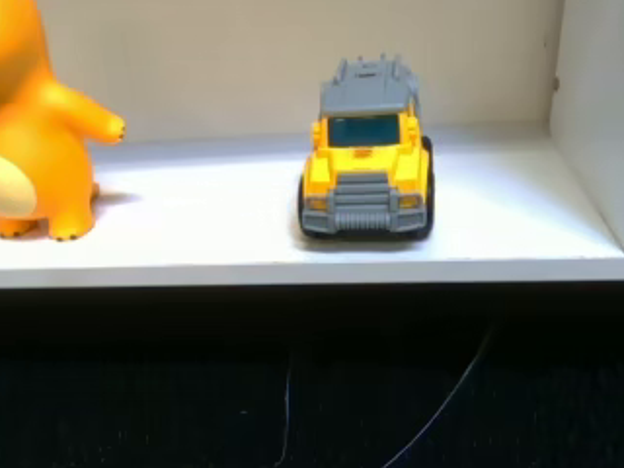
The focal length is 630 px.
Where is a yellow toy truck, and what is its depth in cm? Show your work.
Position in the image: (367, 184)
Edge pixels: (365, 234), (368, 60)
Span in pixels = sqrt((368 - 365)^2 + (234 - 60)^2) = 174 px
Real span ≈ 8.2 cm
Depth = focal length * real span / span in pixels = 630 * 8.2 / 174 = 29.7 cm
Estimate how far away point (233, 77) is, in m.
0.45
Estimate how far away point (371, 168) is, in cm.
28.1
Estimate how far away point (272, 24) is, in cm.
42.7
